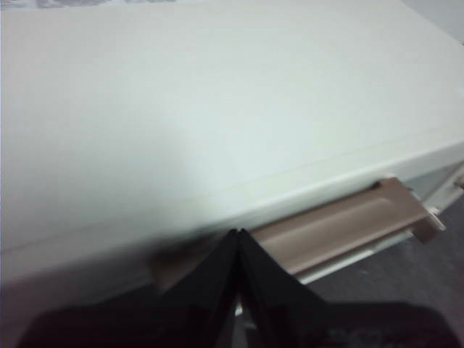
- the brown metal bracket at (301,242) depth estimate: 14 cm
